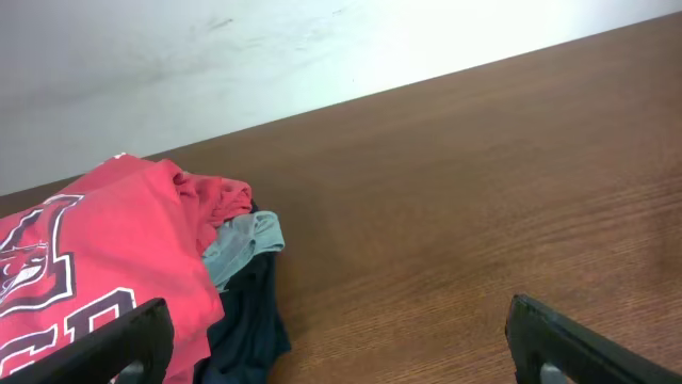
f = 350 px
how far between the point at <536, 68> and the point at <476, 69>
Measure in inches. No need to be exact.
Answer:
4 inches or so.
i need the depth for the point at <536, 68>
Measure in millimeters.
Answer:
About 575 millimeters.
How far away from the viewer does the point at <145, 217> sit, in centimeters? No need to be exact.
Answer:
That's 21 centimeters.
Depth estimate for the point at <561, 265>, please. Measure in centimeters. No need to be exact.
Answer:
It's roughly 27 centimeters from the lens.
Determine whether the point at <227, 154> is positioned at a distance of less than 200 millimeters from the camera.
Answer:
No
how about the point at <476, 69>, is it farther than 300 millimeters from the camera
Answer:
Yes
